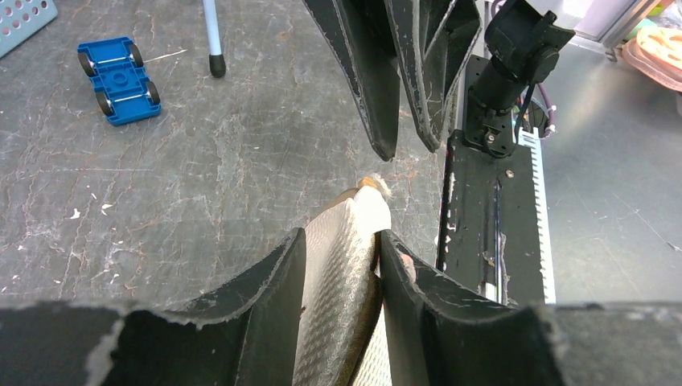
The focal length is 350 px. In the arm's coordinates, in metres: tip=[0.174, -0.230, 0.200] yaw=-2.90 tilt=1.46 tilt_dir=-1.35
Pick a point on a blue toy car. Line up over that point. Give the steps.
Blue toy car: pixel (109, 58)
Spot straight below the gripper: (341, 237)
Error right in the picture ≈ -0.241 m
Error up in the picture ≈ 0.271 m
Picture right, in the arm's axes = (cos(yaw), sin(yaw)) = (cos(-2.90), sin(-2.90)) = (-0.971, -0.239)
Picture up, in the arm's axes = (-sin(yaw), cos(yaw)) = (0.239, -0.971)
Move = error right × picture right + error up × picture up = -0.241 × (-0.971, -0.239) + 0.271 × (0.239, -0.971) = (0.299, -0.206) m
New position = tip + move = (0.174, -0.230) + (0.299, -0.206) = (0.473, -0.436) m
Distance to move = √(0.299² + (-0.206)²) = 0.363 m
Lined up before moving (within 0.02 m)? 0.363 ≥ 0.02, so no
